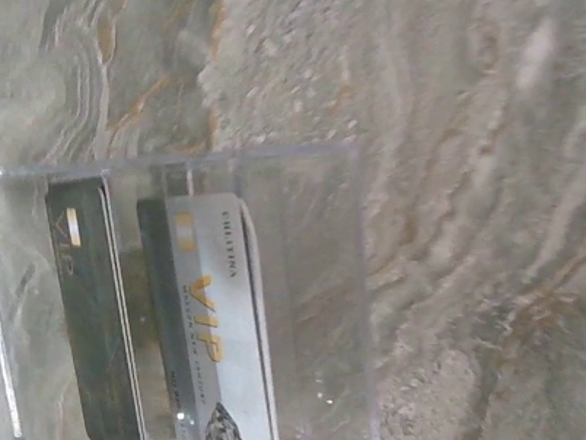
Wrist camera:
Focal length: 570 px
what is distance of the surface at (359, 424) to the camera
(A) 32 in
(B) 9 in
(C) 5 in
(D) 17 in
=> (B) 9 in
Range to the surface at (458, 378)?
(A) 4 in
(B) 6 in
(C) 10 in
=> (C) 10 in
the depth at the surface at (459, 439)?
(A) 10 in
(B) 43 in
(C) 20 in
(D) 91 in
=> (A) 10 in
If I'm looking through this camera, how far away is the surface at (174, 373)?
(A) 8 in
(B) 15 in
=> (A) 8 in
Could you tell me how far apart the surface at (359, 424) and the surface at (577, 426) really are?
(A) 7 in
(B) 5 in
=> (B) 5 in
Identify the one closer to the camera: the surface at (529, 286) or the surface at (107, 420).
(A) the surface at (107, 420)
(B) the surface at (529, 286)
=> (A) the surface at (107, 420)
